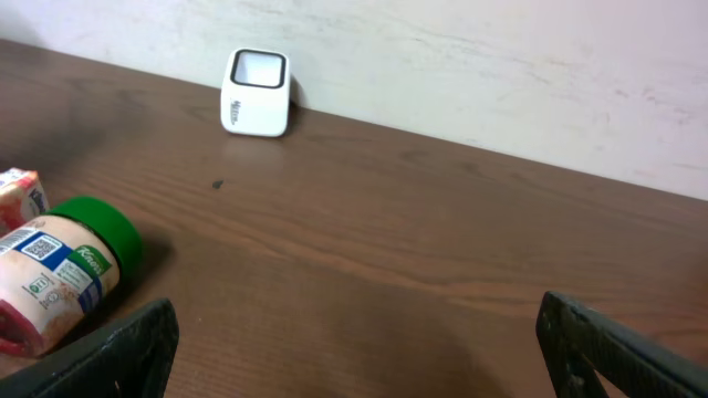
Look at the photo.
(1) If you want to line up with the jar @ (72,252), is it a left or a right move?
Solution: Left.
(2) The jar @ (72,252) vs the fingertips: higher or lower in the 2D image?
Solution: Higher.
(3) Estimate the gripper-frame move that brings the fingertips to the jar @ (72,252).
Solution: 16.6 cm to the left, then 4.7 cm down, then 10.6 cm forward.
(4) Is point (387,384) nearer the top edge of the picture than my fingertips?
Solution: No.
